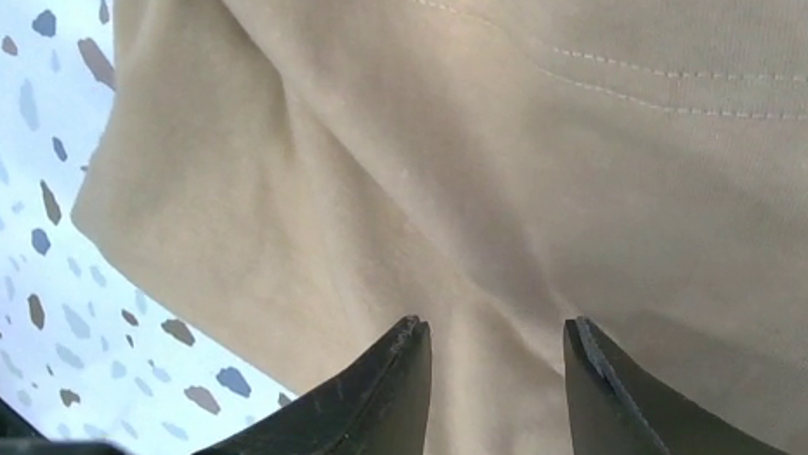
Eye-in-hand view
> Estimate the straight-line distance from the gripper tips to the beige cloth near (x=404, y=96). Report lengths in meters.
0.059 meters
